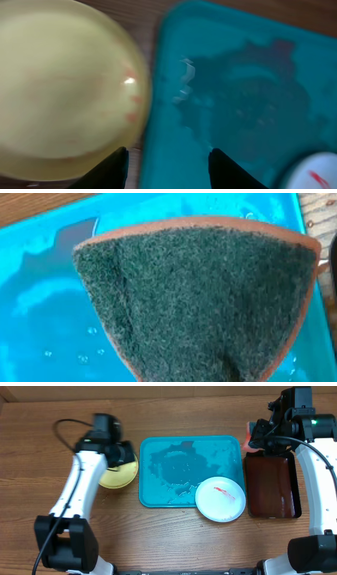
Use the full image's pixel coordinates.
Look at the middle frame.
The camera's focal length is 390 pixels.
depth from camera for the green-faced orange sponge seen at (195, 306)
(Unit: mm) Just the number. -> 85
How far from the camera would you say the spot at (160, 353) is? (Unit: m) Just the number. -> 0.088
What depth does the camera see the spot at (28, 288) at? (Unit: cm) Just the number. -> 41.9
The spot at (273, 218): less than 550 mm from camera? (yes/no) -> yes
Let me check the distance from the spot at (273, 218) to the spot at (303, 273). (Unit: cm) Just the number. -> 24.3
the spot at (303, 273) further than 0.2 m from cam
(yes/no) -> no
